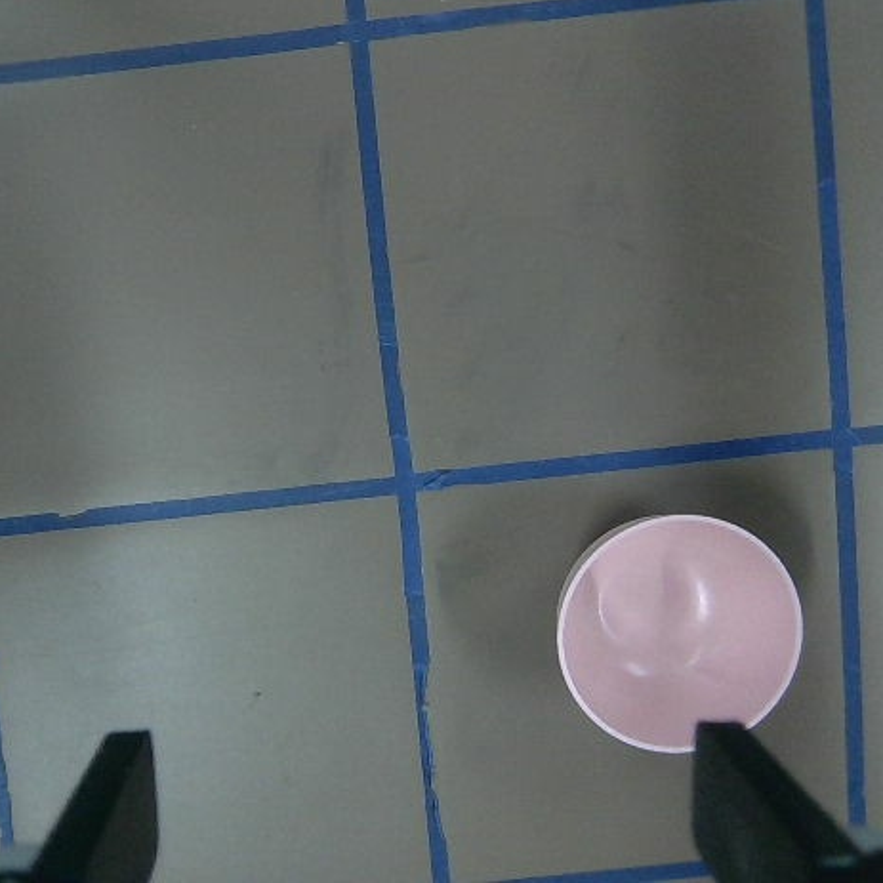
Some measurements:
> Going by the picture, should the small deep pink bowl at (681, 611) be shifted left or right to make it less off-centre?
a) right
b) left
b) left
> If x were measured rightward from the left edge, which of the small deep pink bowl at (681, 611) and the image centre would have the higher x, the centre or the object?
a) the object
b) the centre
a) the object
